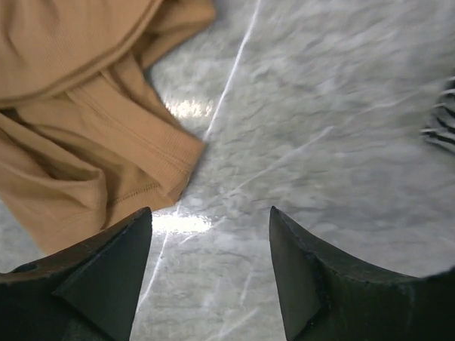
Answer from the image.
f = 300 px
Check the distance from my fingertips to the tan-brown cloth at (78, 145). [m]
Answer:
approx 0.146 metres
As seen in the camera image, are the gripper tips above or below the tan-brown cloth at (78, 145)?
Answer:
below
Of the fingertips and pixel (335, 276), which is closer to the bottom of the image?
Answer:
pixel (335, 276)
